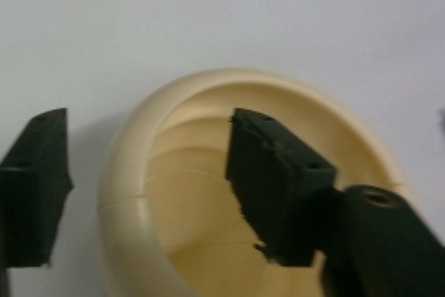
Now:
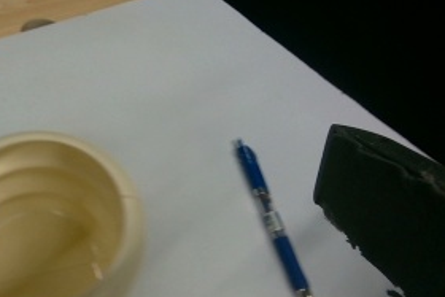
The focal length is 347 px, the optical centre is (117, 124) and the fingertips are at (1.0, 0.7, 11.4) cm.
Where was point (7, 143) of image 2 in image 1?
[206, 86]
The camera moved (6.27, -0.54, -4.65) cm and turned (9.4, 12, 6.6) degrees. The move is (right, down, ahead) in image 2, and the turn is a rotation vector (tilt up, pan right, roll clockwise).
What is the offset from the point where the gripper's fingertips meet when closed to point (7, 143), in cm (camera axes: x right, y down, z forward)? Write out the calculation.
In image 1: (206, 86)
Lens distortion: small
Corrected for the turn = (206, 86) rotated by (-9.4, -12, -6.6) degrees = (130, 138)
Shift in x = 130 - 7 = 123 px
Pixels from centre = 130 - 117 = 13 px
Depth = (focal length * move right - pixels from centre * move ahead) / shift = (347 * 6.27 - 13 * (-4.65)) / 123 = (2175.69 - (-60.45)) / 123 = 2236.14 / 123 = 18.2 cm
Right of the camera = (x - centre x) * depth / focal length = (7 - 117) * 18.2 / 347 = -5.8 cm
Down from the camera = (y - centre y) * depth / focal length = (143 - 124) * 18.2 / 347 = 1.0 cm
From the fingertips = (right, down, depth) - fingertips = (-5.8, 1.0, 18.2) - (1.0, 0.7, 11.4) = (-6.8, 0.3, 6.8) cm
Would closing now pinch that exact spot? no
